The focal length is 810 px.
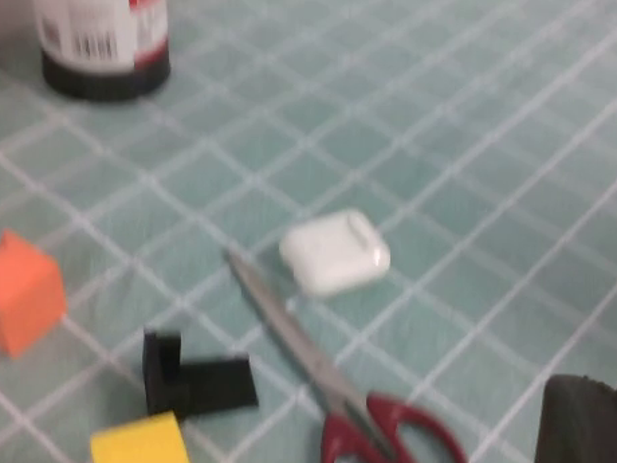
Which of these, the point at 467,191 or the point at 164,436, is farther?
the point at 467,191

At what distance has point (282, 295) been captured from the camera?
17.13 inches

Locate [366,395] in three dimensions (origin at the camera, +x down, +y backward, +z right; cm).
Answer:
(8.0, -39.5, 2.9)

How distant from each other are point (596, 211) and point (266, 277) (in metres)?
0.210

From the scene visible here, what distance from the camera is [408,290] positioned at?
0.446 meters

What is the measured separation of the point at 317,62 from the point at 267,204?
153 mm

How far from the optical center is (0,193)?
47.5 cm

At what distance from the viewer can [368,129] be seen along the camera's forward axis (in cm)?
54.2

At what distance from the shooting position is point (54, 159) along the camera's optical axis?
0.500 m

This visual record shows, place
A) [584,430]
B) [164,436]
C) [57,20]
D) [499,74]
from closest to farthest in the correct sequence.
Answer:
[584,430] < [164,436] < [57,20] < [499,74]

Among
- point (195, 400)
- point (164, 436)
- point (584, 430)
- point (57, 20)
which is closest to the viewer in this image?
point (584, 430)

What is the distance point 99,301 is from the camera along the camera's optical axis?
424mm

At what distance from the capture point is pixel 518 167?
526 mm

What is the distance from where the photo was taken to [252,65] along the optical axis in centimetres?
58.4

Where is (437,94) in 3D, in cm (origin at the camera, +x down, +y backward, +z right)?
(-9.5, -57.5, 9.0)

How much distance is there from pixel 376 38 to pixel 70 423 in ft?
1.227

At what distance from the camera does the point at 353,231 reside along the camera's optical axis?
0.443 metres

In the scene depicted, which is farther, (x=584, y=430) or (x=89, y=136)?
(x=89, y=136)

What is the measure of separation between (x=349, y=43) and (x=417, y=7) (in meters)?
0.078

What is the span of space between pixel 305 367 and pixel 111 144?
0.205 meters

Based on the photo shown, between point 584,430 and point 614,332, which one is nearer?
point 584,430

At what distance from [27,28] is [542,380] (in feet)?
1.395

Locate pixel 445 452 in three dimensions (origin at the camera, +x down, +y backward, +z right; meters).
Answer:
(0.103, -0.377, 0.064)
